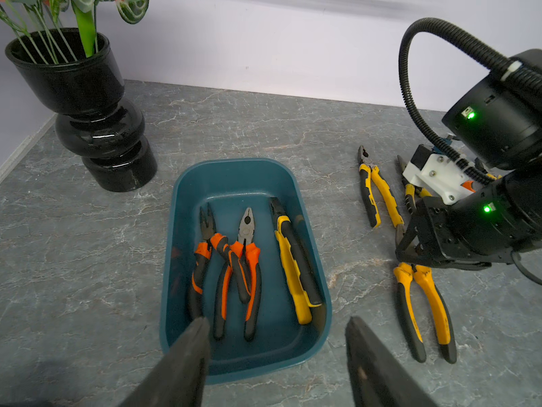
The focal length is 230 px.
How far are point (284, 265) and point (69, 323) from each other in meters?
0.254

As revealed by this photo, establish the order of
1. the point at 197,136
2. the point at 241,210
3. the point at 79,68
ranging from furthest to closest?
the point at 197,136 → the point at 241,210 → the point at 79,68

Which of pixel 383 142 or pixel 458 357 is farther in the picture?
pixel 383 142

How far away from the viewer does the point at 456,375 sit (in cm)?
26.6

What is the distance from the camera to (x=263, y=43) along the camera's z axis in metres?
0.509

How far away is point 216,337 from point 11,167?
16.84 inches

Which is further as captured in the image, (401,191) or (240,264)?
(401,191)

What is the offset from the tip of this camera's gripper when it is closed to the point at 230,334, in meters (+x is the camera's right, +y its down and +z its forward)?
(-0.047, 0.092, 0.170)

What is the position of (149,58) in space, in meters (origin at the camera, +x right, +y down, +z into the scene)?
(-0.283, -0.315, 0.530)

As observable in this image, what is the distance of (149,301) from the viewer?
11.08 inches

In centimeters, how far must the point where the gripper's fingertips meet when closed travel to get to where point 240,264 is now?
18.2

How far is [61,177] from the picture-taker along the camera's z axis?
1.212 feet

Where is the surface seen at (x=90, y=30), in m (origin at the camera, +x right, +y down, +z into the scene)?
(-0.203, -0.182, 0.256)

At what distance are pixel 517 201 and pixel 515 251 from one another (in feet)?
0.173

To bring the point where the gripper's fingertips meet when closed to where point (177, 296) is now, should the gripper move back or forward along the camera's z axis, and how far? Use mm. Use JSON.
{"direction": "forward", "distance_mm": 152}

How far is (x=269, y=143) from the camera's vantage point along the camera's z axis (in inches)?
18.18

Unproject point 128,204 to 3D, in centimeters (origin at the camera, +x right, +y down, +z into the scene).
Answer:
(-21.9, 0.1, 35.4)

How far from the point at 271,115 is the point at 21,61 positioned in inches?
15.19

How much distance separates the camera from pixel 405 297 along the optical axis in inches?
11.52

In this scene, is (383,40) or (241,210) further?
(383,40)

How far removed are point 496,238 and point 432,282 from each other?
0.122m

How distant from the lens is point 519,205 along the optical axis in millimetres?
175

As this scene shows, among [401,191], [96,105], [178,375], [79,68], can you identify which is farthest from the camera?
[401,191]

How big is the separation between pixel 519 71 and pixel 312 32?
0.436 metres

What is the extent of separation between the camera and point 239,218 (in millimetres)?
352

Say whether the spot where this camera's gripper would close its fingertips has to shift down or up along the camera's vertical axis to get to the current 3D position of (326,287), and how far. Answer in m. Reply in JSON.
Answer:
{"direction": "down", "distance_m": 0.033}

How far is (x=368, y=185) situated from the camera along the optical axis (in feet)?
1.314
